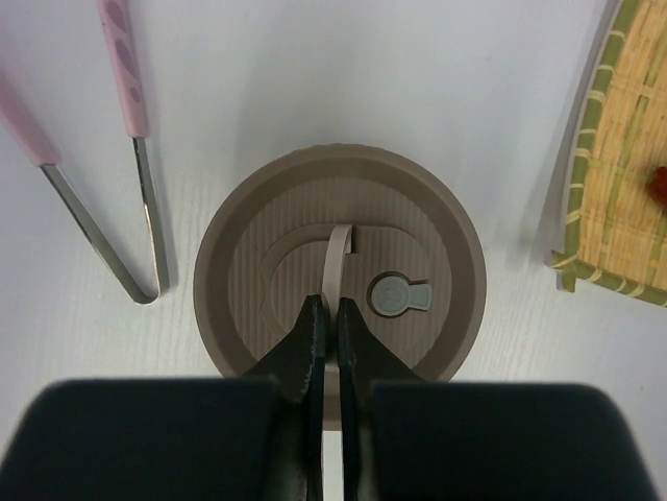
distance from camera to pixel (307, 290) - 16.1 cm
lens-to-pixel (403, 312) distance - 16.2 cm
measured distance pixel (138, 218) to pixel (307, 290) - 11.3 cm
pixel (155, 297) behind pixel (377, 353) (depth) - 12.5 cm
